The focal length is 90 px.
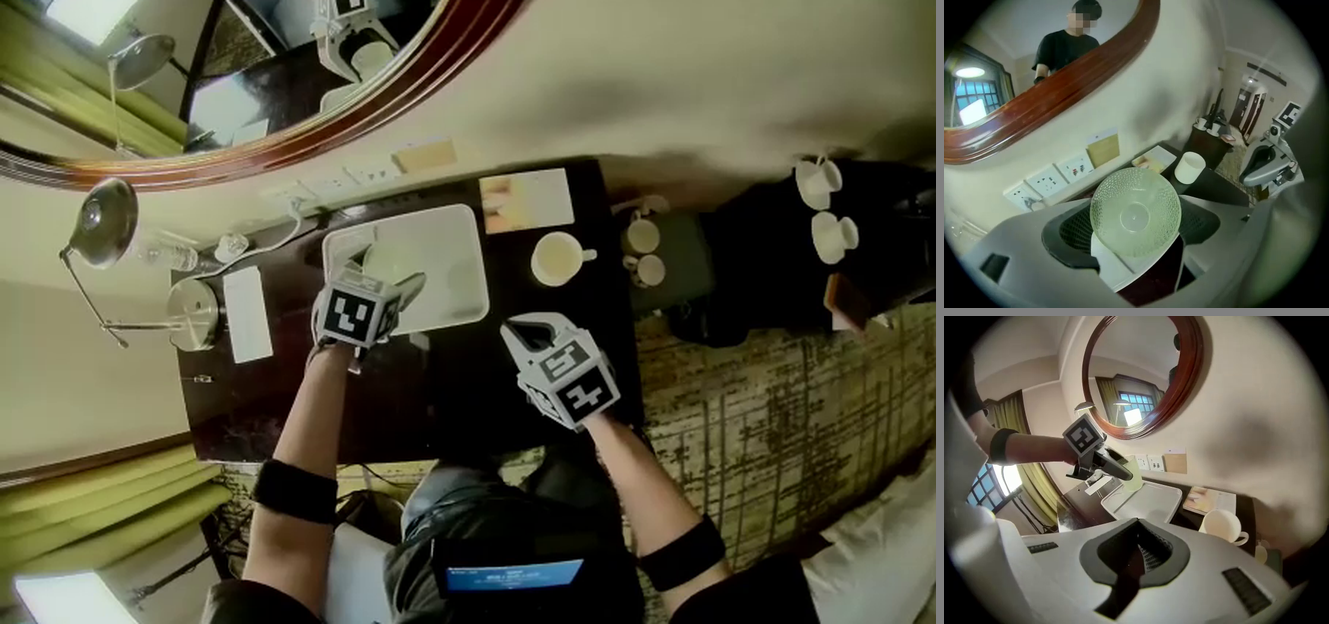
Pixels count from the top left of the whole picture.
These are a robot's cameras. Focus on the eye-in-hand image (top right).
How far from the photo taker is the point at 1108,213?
81mm

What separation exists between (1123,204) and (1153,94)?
1.189 feet

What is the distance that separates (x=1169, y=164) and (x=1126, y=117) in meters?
0.256

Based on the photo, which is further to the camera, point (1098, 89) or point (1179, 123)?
point (1179, 123)

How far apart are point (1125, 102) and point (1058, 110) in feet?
0.582

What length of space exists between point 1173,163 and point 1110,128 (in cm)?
30.1

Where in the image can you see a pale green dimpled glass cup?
(1135,211)

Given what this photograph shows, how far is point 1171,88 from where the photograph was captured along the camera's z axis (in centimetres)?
35.2

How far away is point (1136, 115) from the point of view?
304mm

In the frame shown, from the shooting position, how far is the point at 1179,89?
40.0 cm

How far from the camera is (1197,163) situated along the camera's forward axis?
290 mm

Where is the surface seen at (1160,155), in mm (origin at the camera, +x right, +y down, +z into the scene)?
(120, 9, 406)

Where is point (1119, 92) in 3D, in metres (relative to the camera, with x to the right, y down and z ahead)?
(-0.040, -0.166, 0.220)

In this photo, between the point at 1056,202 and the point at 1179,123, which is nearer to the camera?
the point at 1056,202

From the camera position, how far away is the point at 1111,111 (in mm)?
236

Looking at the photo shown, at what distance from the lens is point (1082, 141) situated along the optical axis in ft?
0.721

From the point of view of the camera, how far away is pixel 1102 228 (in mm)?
66

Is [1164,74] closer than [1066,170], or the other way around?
[1066,170]
